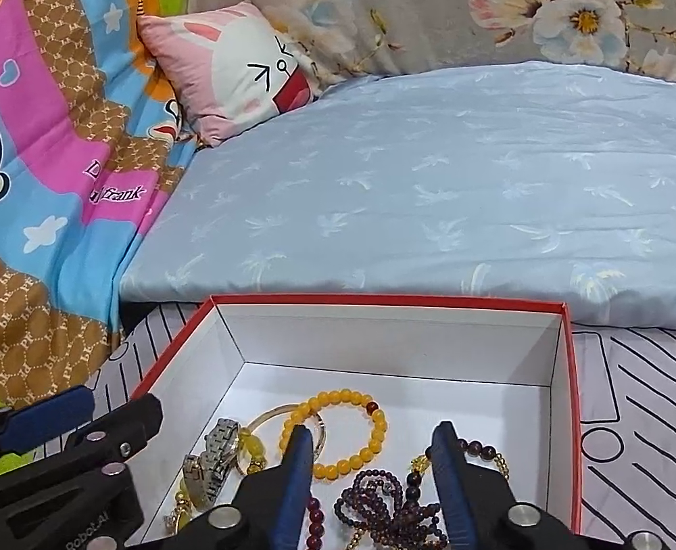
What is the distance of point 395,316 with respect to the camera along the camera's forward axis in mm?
237

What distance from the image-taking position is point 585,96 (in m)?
0.66

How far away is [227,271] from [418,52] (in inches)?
32.15

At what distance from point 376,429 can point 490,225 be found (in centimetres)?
19.7

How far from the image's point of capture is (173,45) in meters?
0.73

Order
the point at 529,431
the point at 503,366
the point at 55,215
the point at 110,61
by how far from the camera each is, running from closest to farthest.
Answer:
the point at 529,431, the point at 503,366, the point at 55,215, the point at 110,61

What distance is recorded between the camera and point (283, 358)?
0.29 meters

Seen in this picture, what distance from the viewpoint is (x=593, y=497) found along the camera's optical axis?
160mm

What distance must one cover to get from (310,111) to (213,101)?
0.671ft

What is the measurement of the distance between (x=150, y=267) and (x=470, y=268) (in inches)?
12.56

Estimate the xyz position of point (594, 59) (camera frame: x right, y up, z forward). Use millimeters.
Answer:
(573, 532, 751)

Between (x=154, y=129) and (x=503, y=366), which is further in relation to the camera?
(x=154, y=129)

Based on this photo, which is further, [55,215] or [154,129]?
[154,129]

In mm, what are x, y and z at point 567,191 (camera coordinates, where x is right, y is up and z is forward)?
(218, 87, 357)

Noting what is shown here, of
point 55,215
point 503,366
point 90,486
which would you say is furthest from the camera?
point 55,215

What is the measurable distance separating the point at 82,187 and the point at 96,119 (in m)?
0.19

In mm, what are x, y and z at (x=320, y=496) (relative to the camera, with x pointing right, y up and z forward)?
(-11, -119, 205)

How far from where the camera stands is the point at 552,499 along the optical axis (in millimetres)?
155

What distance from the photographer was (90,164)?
1.717 feet

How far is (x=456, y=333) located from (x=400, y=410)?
5.9 centimetres

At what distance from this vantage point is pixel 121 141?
2.003 ft

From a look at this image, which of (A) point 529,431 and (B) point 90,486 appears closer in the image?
(B) point 90,486

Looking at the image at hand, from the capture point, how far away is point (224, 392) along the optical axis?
0.949 ft
